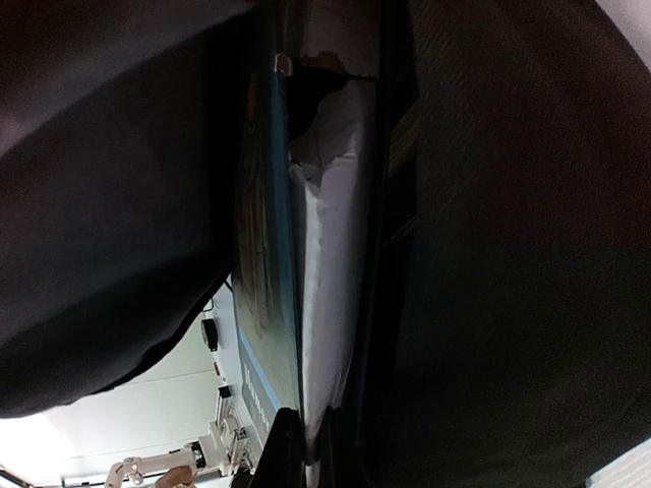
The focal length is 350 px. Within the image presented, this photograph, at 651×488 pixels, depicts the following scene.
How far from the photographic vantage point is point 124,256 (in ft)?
0.557

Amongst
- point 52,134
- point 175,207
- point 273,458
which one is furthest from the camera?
point 175,207

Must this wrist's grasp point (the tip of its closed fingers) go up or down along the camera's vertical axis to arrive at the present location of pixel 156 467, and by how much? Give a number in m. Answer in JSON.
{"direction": "down", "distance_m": 0.614}

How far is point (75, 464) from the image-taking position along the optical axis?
1.789 metres

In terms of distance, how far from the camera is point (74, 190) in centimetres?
14.2

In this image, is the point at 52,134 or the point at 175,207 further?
the point at 175,207

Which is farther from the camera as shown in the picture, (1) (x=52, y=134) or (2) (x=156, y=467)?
(2) (x=156, y=467)

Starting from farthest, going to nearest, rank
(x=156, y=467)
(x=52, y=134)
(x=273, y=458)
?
(x=156, y=467)
(x=52, y=134)
(x=273, y=458)

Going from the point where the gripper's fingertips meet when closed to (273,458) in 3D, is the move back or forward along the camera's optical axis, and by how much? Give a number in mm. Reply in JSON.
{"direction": "back", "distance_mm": 26}

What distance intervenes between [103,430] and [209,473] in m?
1.436

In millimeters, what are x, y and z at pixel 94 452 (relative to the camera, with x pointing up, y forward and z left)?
(-1444, 1789, 1554)

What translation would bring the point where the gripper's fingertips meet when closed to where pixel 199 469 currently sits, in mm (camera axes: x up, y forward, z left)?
(-630, 780, 361)

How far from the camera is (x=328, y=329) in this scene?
0.273 feet

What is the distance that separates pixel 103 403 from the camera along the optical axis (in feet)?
5.465

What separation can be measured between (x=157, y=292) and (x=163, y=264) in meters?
0.017

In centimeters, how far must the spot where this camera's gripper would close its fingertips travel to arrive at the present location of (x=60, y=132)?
16.3

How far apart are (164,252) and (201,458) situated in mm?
994

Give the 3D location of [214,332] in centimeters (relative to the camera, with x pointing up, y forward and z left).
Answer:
(-21.8, 82.5, 25.8)

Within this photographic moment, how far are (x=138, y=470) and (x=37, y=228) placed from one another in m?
1.025

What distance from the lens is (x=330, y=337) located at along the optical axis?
8.4 cm

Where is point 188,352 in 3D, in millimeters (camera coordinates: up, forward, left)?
(-573, 1727, 691)

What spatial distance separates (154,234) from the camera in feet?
0.580

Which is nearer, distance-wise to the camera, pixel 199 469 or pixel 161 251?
pixel 161 251

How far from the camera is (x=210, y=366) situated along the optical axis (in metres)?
1.799

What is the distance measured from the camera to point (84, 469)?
182.9 centimetres

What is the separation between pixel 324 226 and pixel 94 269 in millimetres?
143

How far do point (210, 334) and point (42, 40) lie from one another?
2.664 ft
